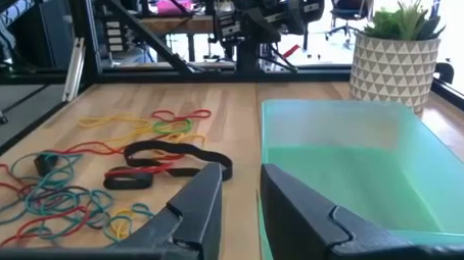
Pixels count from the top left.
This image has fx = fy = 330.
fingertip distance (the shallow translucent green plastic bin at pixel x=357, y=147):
0.387 m
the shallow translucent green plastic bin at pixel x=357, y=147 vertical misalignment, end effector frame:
0.132 m down
